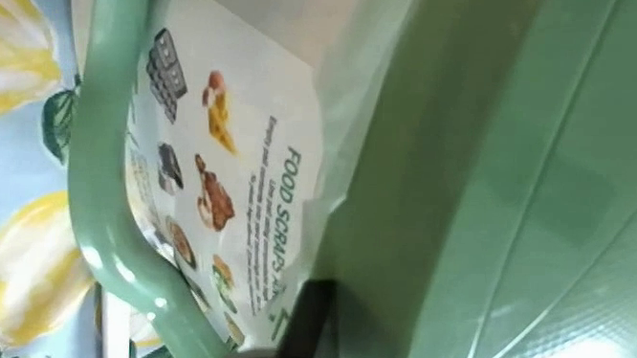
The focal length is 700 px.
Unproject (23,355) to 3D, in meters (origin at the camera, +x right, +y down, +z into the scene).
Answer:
(-0.144, 0.087, 0.360)

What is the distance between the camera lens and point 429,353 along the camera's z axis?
0.146 meters

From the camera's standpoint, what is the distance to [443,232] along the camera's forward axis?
0.446 feet

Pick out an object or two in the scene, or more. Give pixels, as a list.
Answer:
- lid (593,196)

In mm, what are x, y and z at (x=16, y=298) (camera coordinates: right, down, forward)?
(-139, 56, 343)

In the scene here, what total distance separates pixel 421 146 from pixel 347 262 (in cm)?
3.1

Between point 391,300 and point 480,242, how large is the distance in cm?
2.2

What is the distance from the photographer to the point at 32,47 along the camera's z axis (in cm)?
28.8

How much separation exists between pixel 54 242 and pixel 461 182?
257mm

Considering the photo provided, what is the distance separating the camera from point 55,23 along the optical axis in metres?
0.289

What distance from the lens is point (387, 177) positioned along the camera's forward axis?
14.3cm

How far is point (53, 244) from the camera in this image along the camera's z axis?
341 millimetres

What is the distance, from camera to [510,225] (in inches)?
5.46

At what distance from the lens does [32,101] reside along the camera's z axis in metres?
0.299

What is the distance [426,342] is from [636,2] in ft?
0.258
